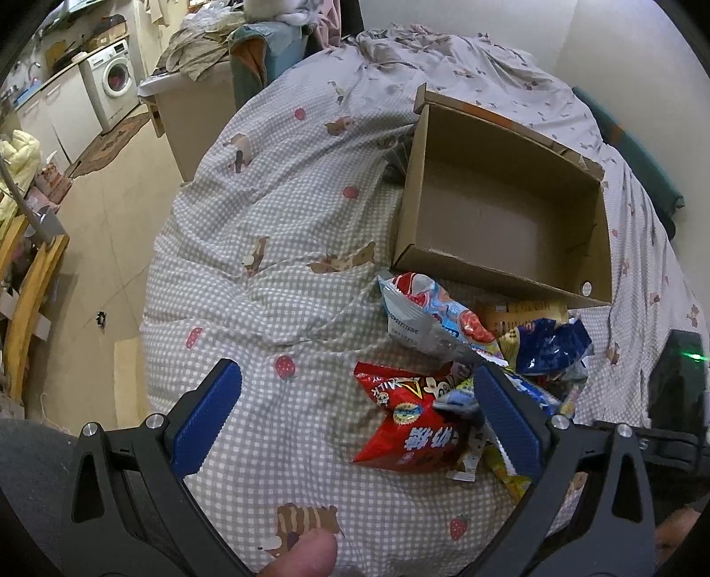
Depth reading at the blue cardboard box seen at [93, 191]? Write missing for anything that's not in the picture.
missing
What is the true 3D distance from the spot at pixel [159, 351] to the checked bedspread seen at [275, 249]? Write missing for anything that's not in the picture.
about 16.7 centimetres
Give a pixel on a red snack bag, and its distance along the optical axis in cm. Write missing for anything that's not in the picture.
[408, 426], 17.0 centimetres
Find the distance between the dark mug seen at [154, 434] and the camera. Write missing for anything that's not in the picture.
missing
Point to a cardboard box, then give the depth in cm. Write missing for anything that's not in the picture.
[496, 213], 34.3 centimetres
